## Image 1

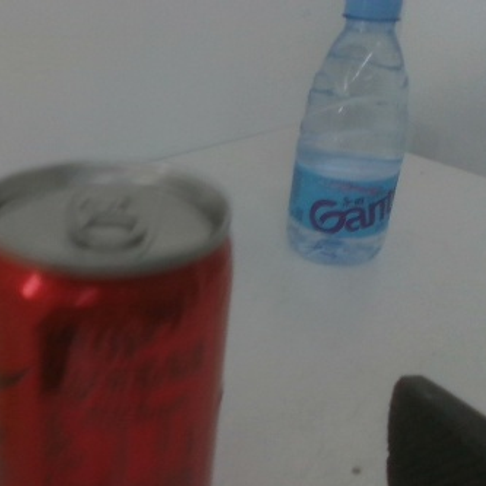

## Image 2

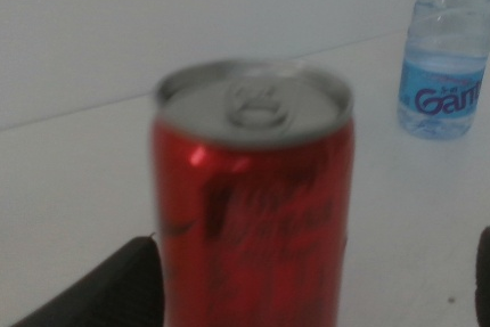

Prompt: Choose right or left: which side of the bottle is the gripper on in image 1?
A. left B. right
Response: A

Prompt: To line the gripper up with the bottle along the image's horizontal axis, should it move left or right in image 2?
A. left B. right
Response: B

